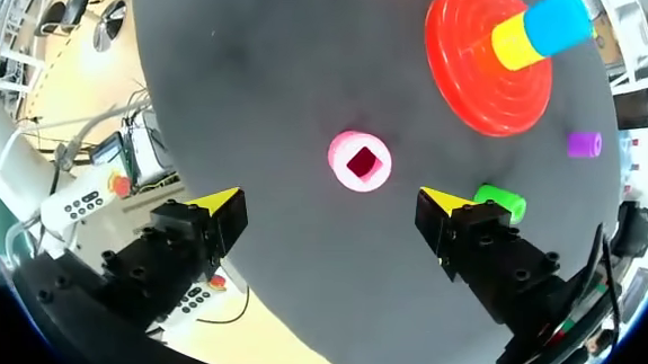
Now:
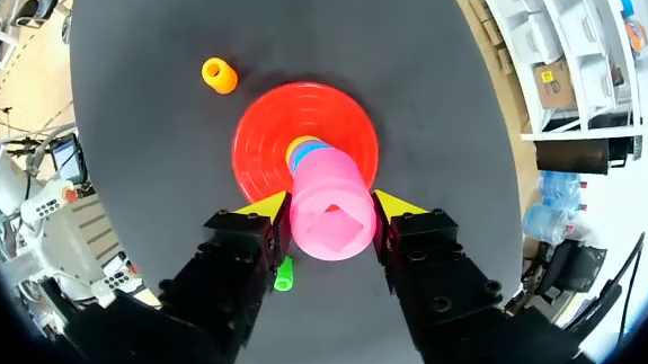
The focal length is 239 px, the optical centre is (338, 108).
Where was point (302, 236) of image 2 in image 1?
moved
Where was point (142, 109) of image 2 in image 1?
[274, 11]
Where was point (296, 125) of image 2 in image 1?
[491, 14]
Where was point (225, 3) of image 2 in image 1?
out of view
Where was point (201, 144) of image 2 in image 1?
[381, 43]
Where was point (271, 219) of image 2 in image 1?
on the gripper
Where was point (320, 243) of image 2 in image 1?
moved
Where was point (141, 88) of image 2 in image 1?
out of view
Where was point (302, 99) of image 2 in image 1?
out of view
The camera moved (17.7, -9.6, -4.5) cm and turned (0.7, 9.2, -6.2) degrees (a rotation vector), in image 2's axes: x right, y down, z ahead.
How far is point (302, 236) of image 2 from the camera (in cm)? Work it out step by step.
In image 1: it moved, so can't triangulate
Depth by eye ≈ 7.9 cm
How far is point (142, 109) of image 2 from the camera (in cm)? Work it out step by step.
In image 1: (274, 11)
Lens distortion: too large to triangulate
Depth by eye ≈ 23.5 cm
